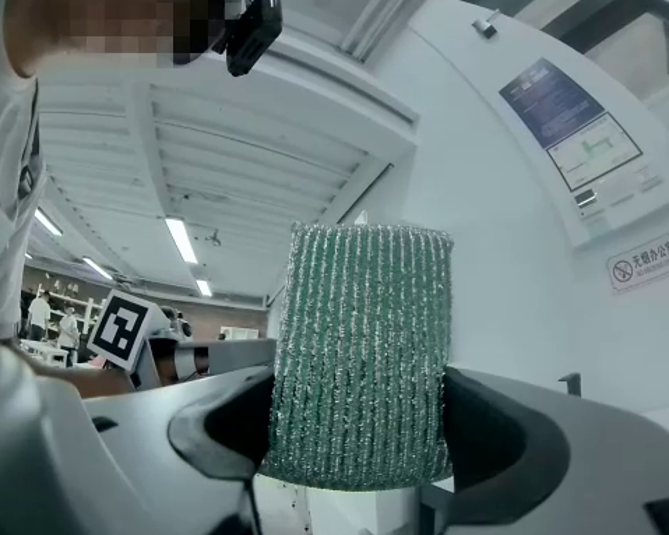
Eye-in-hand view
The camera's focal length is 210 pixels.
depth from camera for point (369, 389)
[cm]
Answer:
Roughly 8.7 centimetres.
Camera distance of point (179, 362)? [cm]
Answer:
It's about 15.8 centimetres away.
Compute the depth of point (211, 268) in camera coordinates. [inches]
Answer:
146.9 inches or so.
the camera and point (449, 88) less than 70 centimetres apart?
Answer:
no
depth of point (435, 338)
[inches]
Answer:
3.6 inches from the camera.
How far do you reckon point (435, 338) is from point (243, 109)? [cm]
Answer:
They're about 179.8 centimetres apart.
